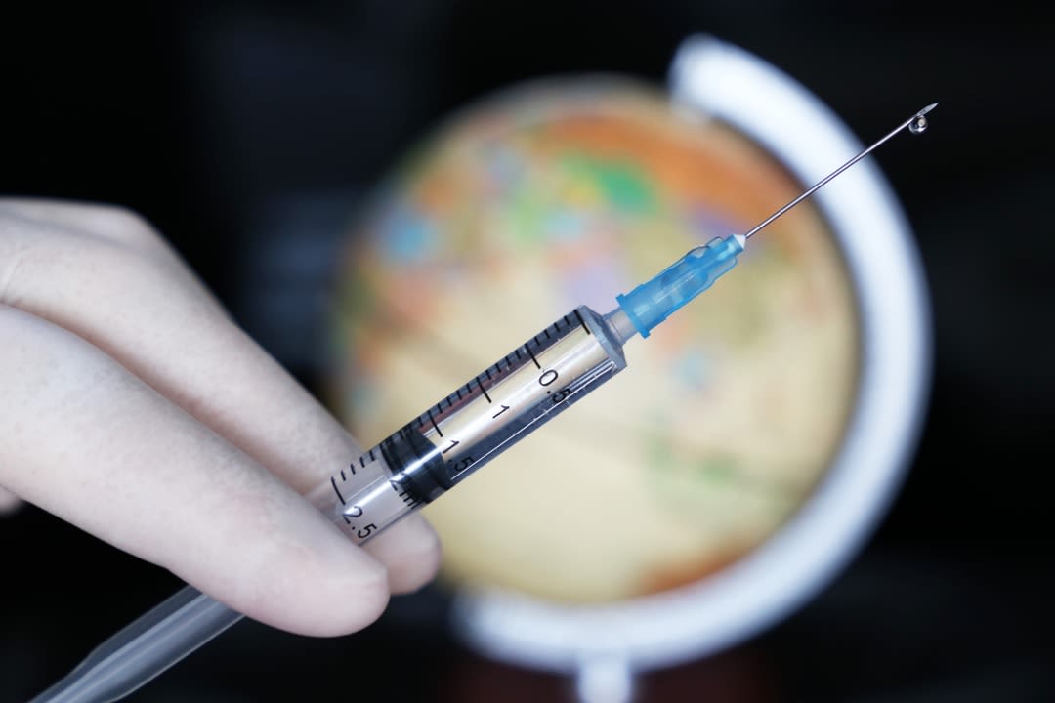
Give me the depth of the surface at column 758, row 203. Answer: 26.6cm
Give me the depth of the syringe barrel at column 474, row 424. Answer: 18.8cm
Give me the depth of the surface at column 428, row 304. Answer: 27.5cm
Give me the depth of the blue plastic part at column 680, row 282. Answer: 18.2cm
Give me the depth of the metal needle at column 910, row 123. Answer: 17.5cm
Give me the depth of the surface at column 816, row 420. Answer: 26.7cm
